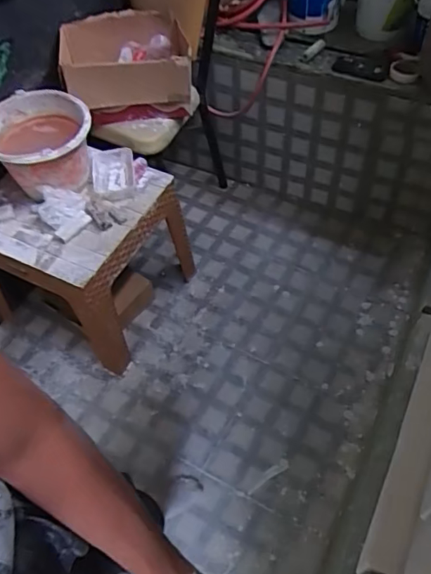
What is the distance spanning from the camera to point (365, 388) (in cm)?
156.0

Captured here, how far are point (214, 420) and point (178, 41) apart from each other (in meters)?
1.13

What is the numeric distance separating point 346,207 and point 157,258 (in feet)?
2.53

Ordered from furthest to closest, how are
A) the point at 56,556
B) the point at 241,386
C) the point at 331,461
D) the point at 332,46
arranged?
the point at 332,46 → the point at 241,386 → the point at 331,461 → the point at 56,556

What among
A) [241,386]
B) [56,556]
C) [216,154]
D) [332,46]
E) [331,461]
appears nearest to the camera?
[56,556]

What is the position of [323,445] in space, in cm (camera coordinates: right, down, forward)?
(32.0, 47.2, 146.0)

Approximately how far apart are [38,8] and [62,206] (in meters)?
0.56

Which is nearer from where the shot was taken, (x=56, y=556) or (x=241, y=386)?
(x=56, y=556)

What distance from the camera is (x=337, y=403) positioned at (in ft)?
5.04

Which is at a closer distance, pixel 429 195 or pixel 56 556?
pixel 56 556

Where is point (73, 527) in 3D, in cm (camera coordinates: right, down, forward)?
(-13.4, 22.9, 47.0)

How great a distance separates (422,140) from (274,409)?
3.221ft

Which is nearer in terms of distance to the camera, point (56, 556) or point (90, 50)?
point (56, 556)

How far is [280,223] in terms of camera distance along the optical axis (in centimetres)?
201.3

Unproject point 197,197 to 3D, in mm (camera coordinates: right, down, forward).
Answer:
(-67, -353, 2069)

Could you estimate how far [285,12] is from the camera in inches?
68.11

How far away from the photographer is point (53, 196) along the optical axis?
1.37 metres

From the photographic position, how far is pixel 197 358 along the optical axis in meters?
1.67

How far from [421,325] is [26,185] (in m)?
1.04

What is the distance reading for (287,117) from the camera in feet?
5.92

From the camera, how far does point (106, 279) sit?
1.35 m

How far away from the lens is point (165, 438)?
152.0 cm

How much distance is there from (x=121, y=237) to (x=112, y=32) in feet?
2.14
